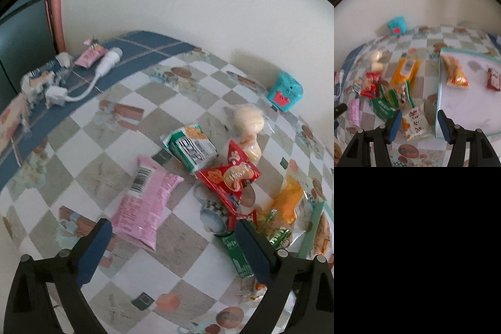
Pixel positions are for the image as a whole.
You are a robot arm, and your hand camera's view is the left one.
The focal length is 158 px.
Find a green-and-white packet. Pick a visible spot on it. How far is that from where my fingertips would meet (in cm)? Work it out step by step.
Where the fingertips would meet: pixel (172, 217), depth ≈ 13.1 cm
Green-and-white packet: pixel (191, 149), depth ≈ 21.1 cm
Forward = object depth - fingertip depth = 21.1 - 13.1 = 8.0 cm
Right of the fingertips ≈ 2.6 cm
Down from the fingertips ≈ -7.1 cm
Total distance = √(forward² + right² + down²) = √(8.0² + 2.6² + (-7.1)²) = 11.0 cm
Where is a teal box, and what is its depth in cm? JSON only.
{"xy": [286, 91], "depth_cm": 27.6}
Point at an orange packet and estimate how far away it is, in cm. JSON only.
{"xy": [286, 203], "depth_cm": 19.1}
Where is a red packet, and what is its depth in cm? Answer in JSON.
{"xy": [232, 177], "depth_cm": 18.8}
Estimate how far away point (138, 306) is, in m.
0.149
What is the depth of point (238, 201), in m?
0.200
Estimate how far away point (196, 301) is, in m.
0.162
